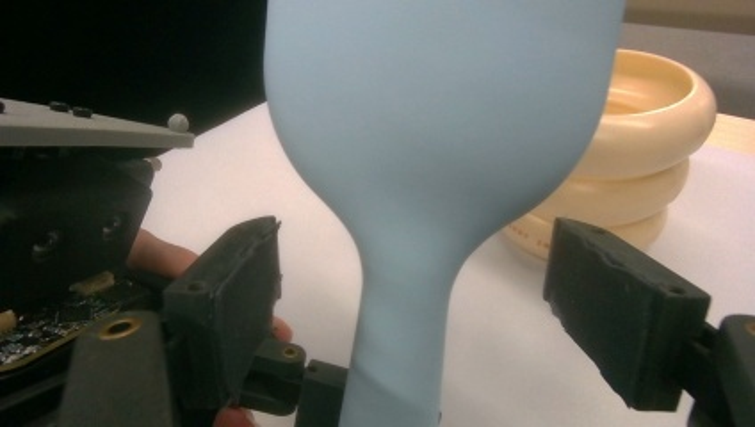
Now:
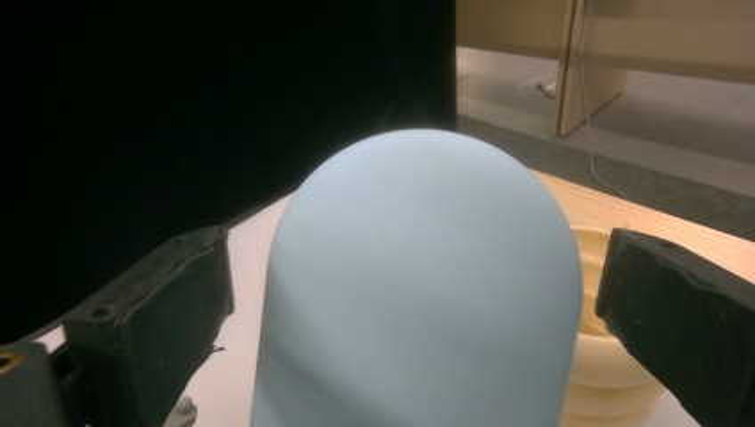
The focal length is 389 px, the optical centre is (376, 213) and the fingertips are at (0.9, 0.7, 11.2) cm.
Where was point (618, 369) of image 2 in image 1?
[636, 154]
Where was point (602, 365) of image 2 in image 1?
[619, 152]
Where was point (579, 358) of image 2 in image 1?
[598, 145]
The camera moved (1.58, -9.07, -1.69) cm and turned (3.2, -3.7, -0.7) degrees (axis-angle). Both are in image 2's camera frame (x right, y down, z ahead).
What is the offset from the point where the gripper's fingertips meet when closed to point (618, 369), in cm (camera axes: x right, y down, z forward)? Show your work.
Match in image 1: (636, 154)
Lens distortion: small
With the camera's turn undone = (636, 154) rotated by (-3.2, 3.7, 0.7) degrees = (673, 177)
Shift in y = 177 - 369 = -192 px
Pixels from centre = 177 - 213 = -36 px
Depth = (focal length * move down - pixels from centre * move ahead) / shift = (389 * (-9.07) - (-36) * (-1.69)) / (-192) = (-3528.23 - 60.84) / (-192) = -3589.07 / (-192) = 18.7 cm
Right of the camera ~ 11.8 cm
Down from the camera ~ 7.6 cm
From the fingertips = (right, down, depth) - fingertips = (11.8, 7.6, 18.7) - (0.9, 0.7, 11.2) = (10.9, 6.9, 7.5) cm
Would the fingertips close on that exact spot? no
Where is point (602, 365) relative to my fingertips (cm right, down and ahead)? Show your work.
Match in image 1: (619, 152)
Lens distortion: small
With the camera's turn undone = (619, 152) rotated by (-3.2, 3.7, 0.7) degrees = (654, 175)
Shift in y = 175 - 365 = -190 px
Pixels from centre = 175 - 213 = -38 px
Depth = (focal length * move down - pixels from centre * move ahead) / shift = (389 * (-9.07) - (-38) * (-1.69)) / (-190) = (-3528.23 - 64.22) / (-190) = -3592.45 / (-190) = 18.9 cm
Right of the camera ~ 11.1 cm
Down from the camera ~ 7.5 cm
From the fingertips = (right, down, depth) - fingertips = (11.1, 7.5, 18.9) - (0.9, 0.7, 11.2) = (10.2, 6.8, 7.7) cm
Would the fingertips close on that exact spot? no
